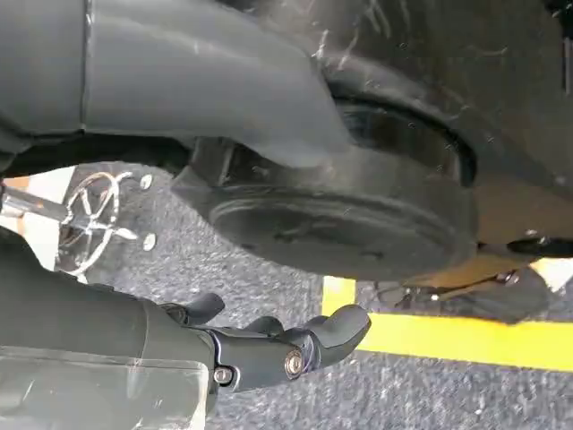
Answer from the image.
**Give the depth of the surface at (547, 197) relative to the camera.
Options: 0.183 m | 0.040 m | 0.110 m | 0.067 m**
0.183 m

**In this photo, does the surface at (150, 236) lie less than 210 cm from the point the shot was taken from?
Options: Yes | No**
Yes

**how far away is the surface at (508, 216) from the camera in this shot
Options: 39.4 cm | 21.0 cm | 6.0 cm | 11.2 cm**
21.0 cm

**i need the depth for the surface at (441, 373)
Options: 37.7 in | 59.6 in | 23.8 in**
23.8 in

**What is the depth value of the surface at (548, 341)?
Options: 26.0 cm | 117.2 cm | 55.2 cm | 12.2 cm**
55.2 cm

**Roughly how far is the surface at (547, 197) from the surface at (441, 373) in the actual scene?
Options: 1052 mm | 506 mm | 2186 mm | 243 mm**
506 mm

